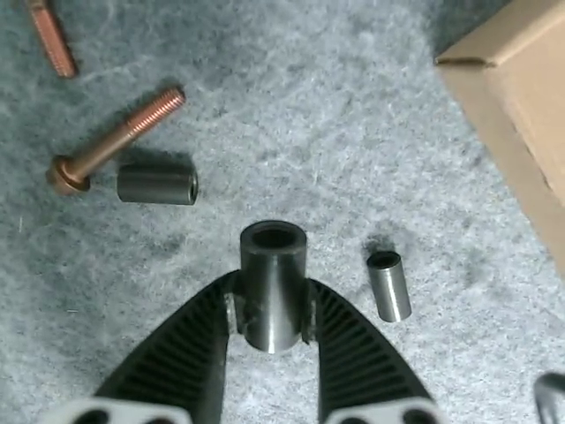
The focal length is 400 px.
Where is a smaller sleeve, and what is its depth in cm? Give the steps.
Location: (388, 284)
Endpoints: (381, 251), (396, 321)
Size in pixels = √((396 − 381)² + (321 − 251)²) = 72 px
Real size ≈ 3.7 cm
Distance = focal length × real size ÷ size in pixels = 400 × 3.7 ÷ 72 = 20.6 cm
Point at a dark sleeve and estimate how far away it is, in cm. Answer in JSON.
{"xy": [272, 266], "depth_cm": 10.7}
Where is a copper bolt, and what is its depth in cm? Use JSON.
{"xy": [116, 142], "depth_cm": 18.4}
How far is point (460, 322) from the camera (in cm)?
22.5
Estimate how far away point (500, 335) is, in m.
0.227
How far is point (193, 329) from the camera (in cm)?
9.9
